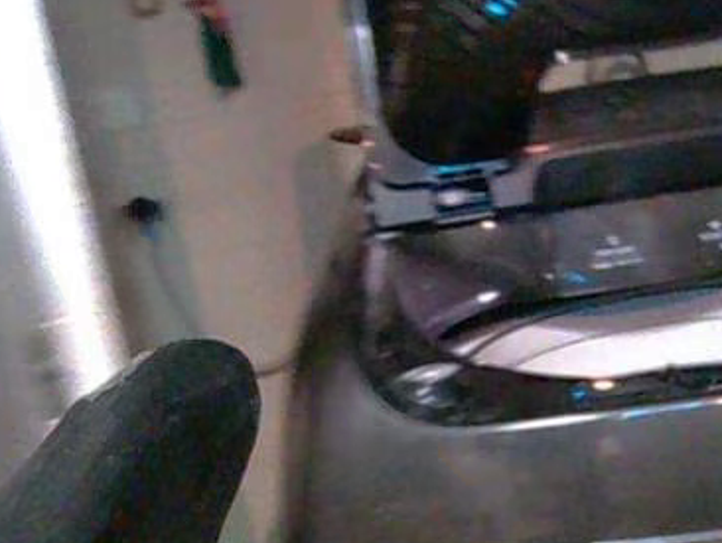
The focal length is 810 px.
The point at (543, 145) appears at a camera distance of 0.639 meters.
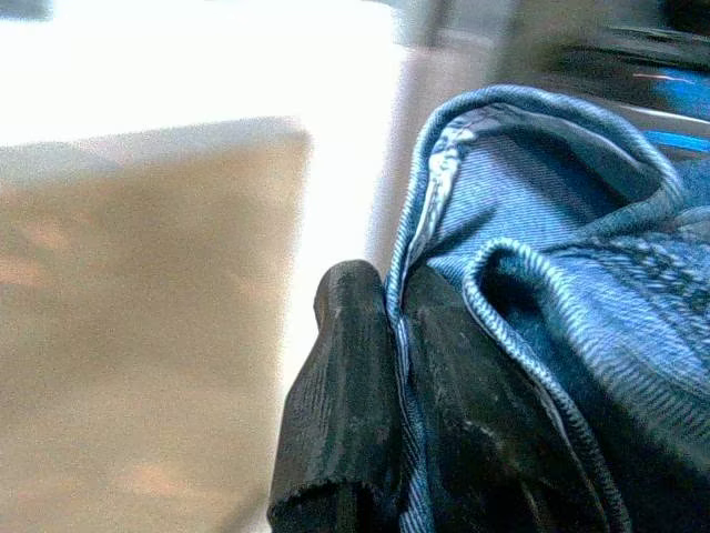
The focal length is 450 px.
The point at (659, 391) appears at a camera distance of 0.062 meters.
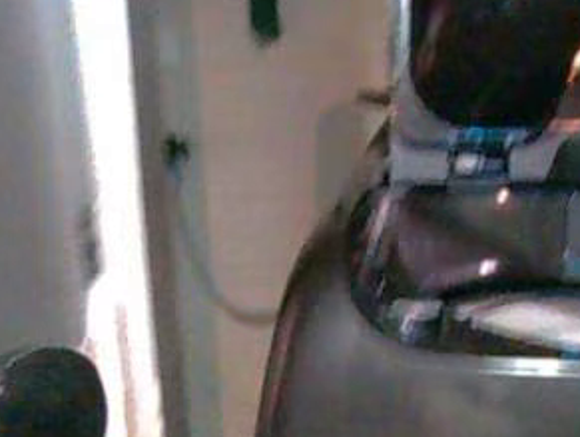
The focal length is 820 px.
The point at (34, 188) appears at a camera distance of 0.277 meters.
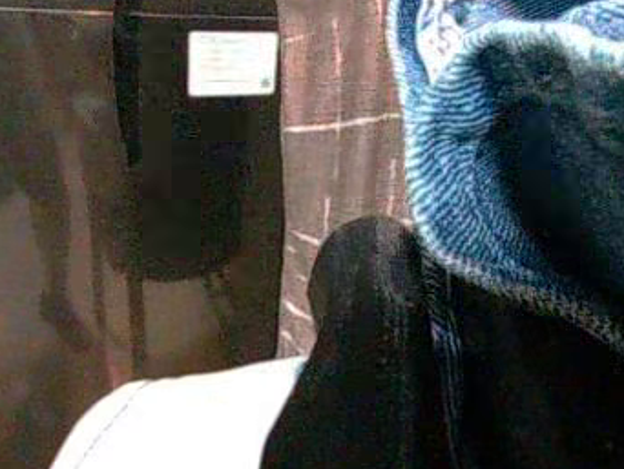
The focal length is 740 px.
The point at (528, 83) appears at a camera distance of 0.059 meters.
